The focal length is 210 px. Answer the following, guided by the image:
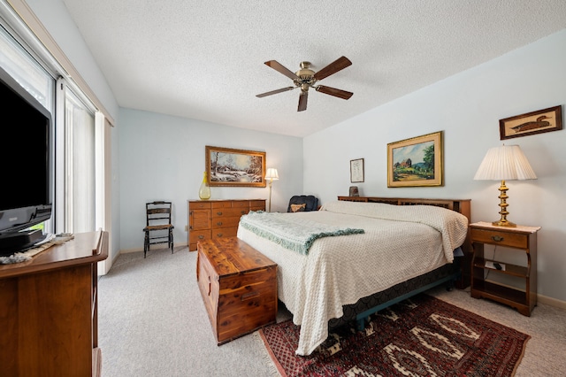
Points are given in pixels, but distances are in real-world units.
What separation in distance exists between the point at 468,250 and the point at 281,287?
7.61ft

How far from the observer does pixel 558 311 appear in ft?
6.30

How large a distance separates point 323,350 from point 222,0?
2.68 meters

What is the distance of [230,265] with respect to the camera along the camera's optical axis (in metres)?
1.66

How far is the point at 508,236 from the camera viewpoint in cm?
196

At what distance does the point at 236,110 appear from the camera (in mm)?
3754

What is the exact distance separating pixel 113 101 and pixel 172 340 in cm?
351

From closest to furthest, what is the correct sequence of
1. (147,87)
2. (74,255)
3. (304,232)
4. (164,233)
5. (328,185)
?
(74,255), (304,232), (147,87), (164,233), (328,185)

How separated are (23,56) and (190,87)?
5.34 ft

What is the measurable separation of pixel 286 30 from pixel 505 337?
3.06 m

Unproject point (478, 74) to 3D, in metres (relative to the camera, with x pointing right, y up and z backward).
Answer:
(2.31, 1.34, -2.48)

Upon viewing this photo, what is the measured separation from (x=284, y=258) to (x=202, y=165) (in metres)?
3.29

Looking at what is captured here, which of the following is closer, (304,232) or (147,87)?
(304,232)

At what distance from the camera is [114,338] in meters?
1.59

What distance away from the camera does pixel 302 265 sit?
1518 millimetres

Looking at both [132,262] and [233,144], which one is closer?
[132,262]

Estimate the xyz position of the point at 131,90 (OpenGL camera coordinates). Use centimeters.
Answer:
(-222, 143, -307)

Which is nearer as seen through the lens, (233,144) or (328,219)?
(328,219)

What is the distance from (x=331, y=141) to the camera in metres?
4.73

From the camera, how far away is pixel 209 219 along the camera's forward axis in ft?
13.0

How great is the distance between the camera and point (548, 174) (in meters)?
2.03

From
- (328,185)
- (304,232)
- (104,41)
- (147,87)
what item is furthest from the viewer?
(328,185)

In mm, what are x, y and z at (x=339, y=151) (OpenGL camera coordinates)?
(1206, 788, -4504)
